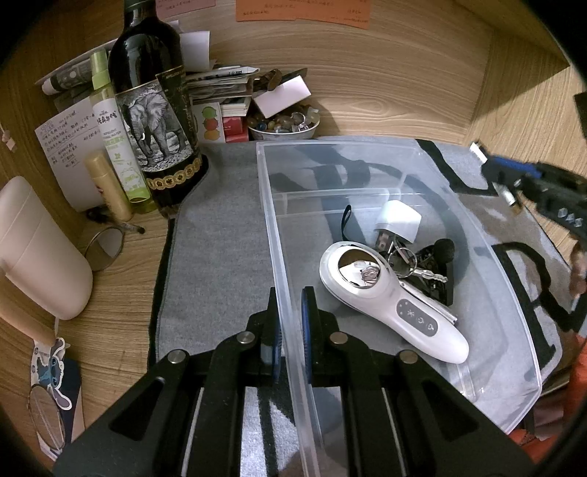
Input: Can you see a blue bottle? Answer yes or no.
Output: no
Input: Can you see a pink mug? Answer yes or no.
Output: no
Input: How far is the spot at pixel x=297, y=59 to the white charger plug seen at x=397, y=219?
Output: Roughly 0.291 m.
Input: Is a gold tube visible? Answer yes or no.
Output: yes
